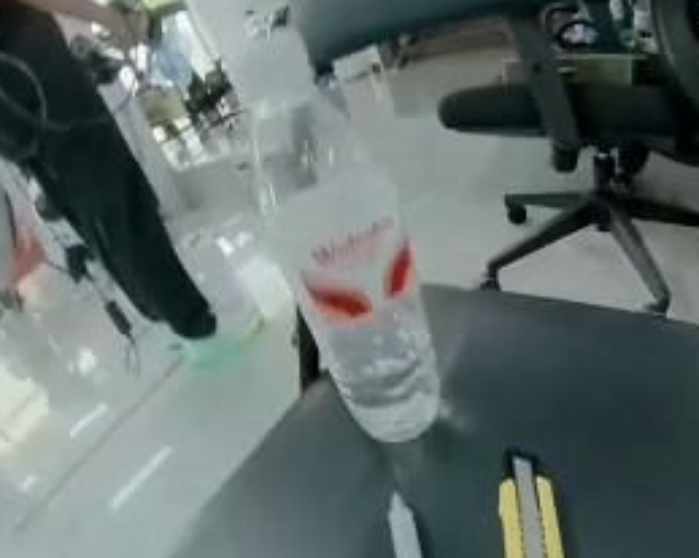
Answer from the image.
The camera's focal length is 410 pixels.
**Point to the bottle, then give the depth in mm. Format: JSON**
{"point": [365, 316], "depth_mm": 196}

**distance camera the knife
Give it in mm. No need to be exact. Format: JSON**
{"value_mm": 157}

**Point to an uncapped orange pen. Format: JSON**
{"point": null}

